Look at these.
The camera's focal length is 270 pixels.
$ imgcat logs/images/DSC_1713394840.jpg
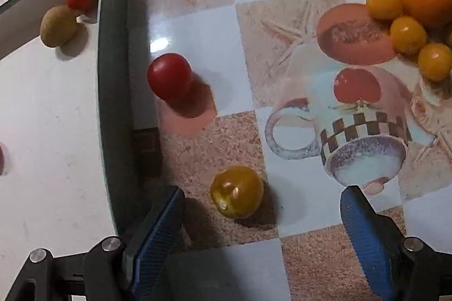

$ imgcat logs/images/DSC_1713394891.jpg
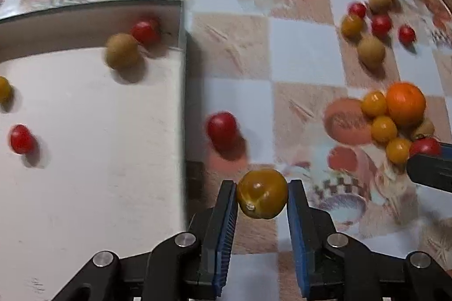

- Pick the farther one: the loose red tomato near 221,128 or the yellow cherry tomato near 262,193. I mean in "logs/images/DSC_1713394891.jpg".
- In terms of distance to the camera, between the loose red tomato near 221,128 and the yellow cherry tomato near 262,193 the larger belongs to the loose red tomato.
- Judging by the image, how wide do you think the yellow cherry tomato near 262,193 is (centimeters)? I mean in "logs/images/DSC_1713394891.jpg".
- Side to side, the width of the yellow cherry tomato near 262,193 is about 2.2 centimetres.
